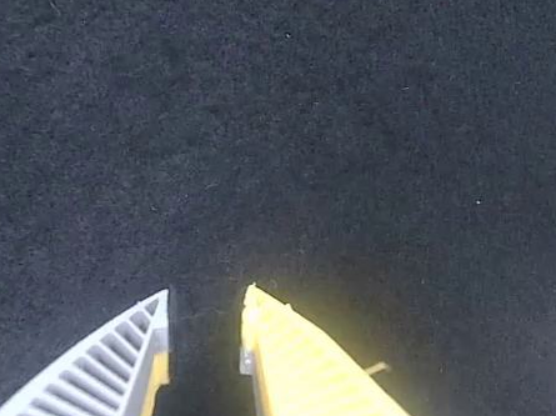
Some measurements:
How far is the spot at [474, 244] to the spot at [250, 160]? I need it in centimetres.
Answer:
9.3
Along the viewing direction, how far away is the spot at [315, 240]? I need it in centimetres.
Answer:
19.3
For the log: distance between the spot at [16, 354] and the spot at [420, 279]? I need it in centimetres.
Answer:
13.6
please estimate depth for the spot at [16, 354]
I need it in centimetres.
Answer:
15.1
